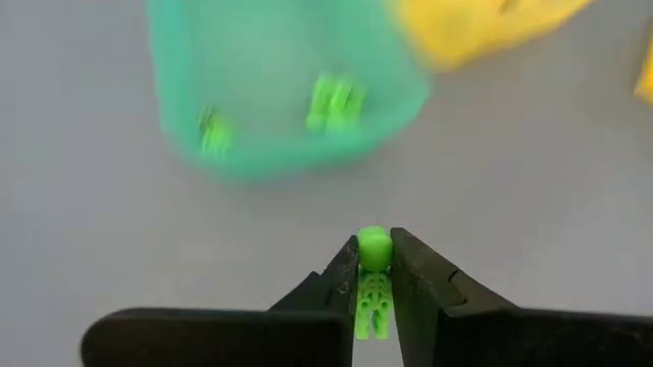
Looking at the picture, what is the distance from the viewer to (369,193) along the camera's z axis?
0.215 meters

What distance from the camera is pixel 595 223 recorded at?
242mm

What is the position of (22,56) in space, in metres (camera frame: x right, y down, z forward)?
(-0.183, -0.078, 0.196)

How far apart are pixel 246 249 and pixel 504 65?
9.66 inches

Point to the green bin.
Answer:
(286, 91)

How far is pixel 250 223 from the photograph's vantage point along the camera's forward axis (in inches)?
7.68

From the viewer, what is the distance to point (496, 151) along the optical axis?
0.243 meters

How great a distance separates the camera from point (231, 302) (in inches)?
7.14

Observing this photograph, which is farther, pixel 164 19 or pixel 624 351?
pixel 164 19

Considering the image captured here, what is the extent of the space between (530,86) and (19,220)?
13.93 inches

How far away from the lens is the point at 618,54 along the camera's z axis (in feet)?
0.973

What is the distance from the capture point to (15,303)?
0.163 meters

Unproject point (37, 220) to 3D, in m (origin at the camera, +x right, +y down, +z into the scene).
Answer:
(-0.156, 0.018, 0.174)

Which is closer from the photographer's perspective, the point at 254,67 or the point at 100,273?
the point at 100,273

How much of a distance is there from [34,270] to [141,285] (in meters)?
0.052

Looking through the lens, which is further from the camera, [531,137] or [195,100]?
[531,137]

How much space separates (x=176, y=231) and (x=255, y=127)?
0.079 metres

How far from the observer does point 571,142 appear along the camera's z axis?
0.259 m
